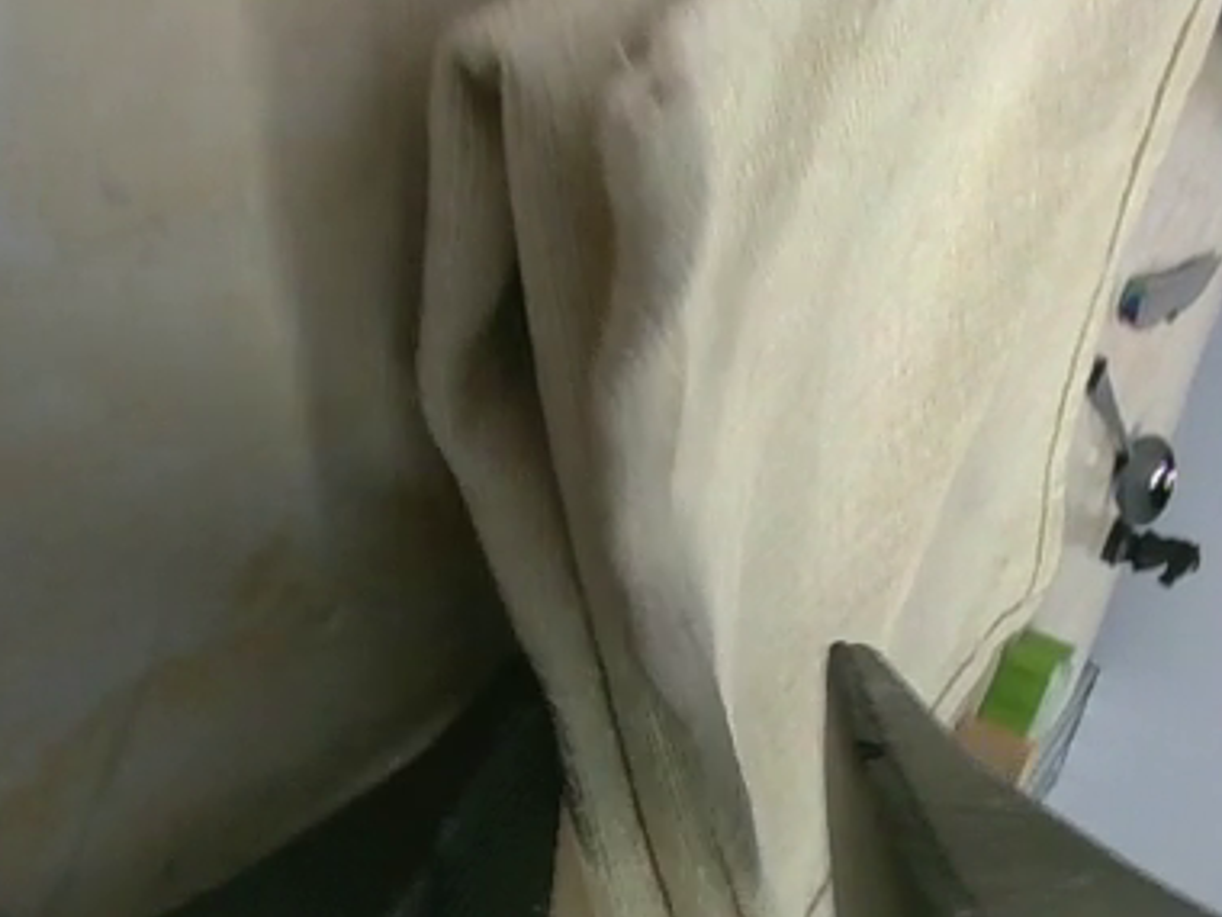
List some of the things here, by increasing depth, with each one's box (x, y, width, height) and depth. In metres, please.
gray metal tool: [1116, 251, 106, 77], 0.465 m
green block: [978, 631, 96, 106], 0.481 m
black clamp: [1100, 521, 103, 68], 0.649 m

